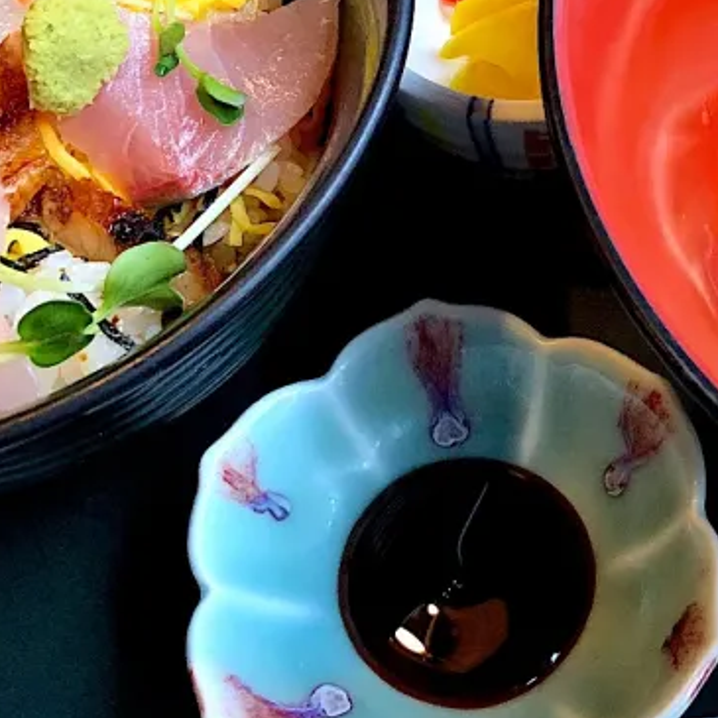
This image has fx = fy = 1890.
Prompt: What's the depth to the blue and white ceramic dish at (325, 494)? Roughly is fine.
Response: 33 cm

